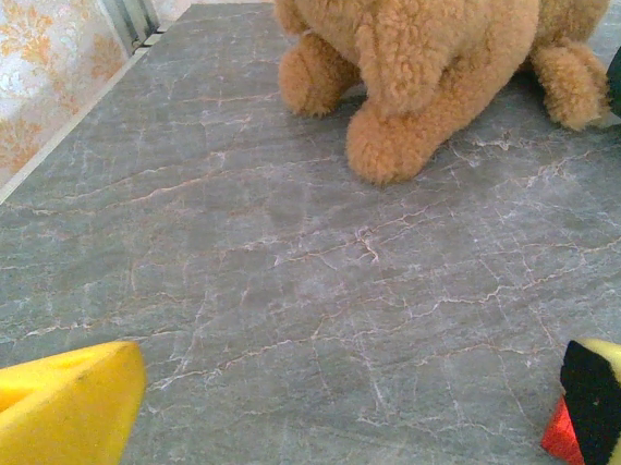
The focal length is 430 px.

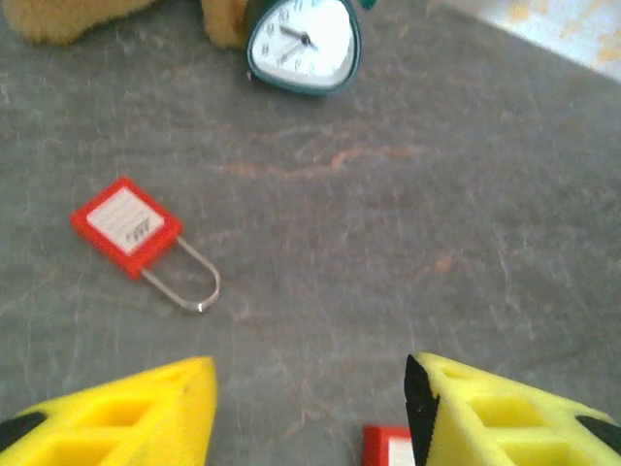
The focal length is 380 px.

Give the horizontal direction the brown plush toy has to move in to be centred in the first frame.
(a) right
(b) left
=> b
